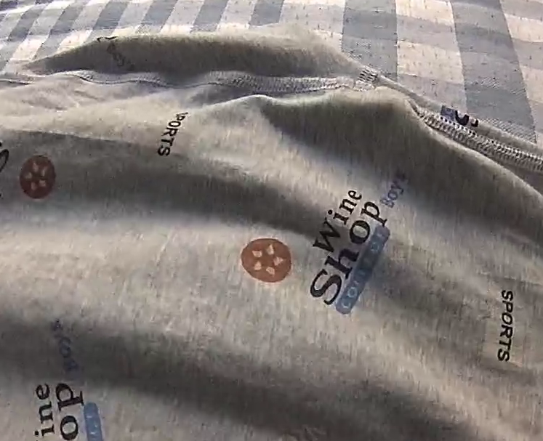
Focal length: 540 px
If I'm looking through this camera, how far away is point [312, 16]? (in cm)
28.2 centimeters
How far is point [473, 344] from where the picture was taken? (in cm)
16.6 centimeters
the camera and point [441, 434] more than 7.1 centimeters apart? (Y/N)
Y
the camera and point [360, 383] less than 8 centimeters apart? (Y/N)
N
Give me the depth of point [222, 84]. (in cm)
22.9 centimeters
